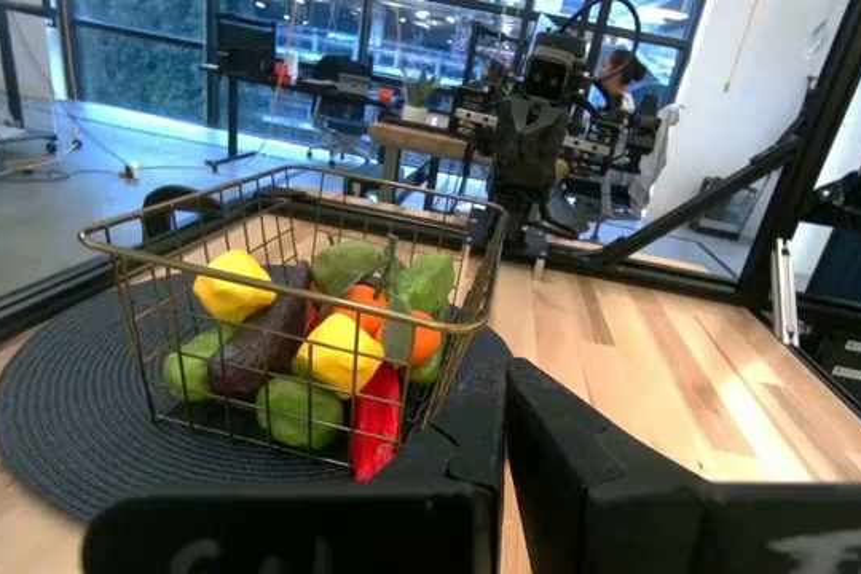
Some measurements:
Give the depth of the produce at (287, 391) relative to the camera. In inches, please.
Approximately 12.3 inches.
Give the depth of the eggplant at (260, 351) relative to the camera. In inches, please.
Approximately 13.0 inches.
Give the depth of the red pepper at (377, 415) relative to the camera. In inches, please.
Approximately 12.5 inches.
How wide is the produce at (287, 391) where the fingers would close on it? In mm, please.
Close to 51 millimeters.
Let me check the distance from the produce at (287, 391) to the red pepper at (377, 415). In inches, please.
Around 2.2 inches, point to point.
